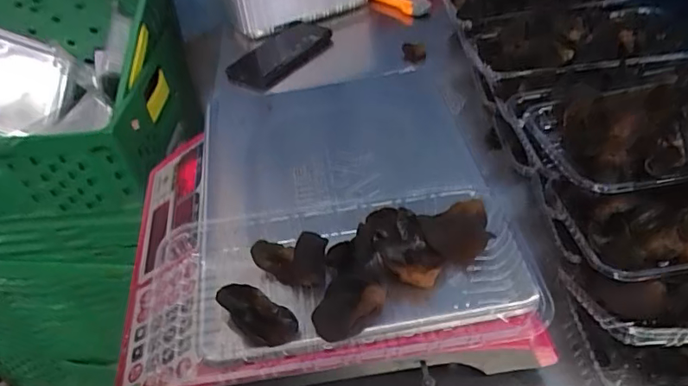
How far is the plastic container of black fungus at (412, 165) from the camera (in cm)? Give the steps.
Endpoints: (199, 292), (549, 295)
Actual size ≈ 27.5 cm
Apparent size = √((549 − 199)² + (295 − 292)²) = 350 px
Focal length ≈ 540 px
Depth = focal length × actual size ÷ apparent size = 540 × 27.5 ÷ 350 = 42.4 cm
